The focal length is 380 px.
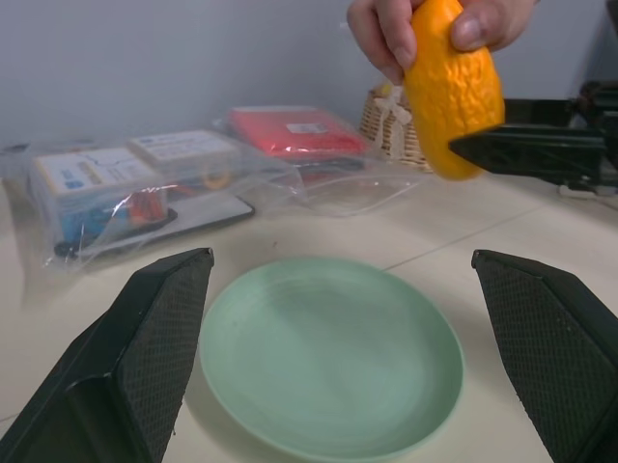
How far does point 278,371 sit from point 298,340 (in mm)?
35

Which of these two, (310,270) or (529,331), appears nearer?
(529,331)

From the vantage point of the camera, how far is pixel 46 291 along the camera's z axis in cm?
32.6

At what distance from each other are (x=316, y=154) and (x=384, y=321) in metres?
0.290

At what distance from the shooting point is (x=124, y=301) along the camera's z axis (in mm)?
70

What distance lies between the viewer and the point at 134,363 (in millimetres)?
61

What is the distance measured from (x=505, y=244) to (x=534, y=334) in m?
0.454

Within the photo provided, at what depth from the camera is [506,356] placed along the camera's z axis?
3.42 inches

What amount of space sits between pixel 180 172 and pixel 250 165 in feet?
0.270

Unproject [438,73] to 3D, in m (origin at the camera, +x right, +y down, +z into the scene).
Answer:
(0.074, -0.091, 0.217)

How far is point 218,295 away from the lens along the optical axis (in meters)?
0.314

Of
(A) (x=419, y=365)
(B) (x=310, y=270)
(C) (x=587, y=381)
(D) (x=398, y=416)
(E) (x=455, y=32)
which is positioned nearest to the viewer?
(C) (x=587, y=381)

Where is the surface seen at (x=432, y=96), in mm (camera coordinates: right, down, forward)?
(72, -79, 223)

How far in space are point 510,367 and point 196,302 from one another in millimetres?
73

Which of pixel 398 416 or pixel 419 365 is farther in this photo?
pixel 419 365

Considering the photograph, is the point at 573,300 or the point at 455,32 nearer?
the point at 573,300

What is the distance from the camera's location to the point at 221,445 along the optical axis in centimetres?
22.0

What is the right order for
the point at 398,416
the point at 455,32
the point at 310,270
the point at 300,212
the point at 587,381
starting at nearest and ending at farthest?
the point at 587,381 → the point at 455,32 → the point at 398,416 → the point at 310,270 → the point at 300,212

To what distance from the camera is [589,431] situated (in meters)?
0.062

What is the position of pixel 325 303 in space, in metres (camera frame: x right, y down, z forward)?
(0.015, 0.063, 0.341)

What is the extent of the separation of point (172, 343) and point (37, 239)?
409mm

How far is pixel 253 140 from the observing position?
55.3cm

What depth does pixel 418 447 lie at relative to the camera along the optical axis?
220 millimetres
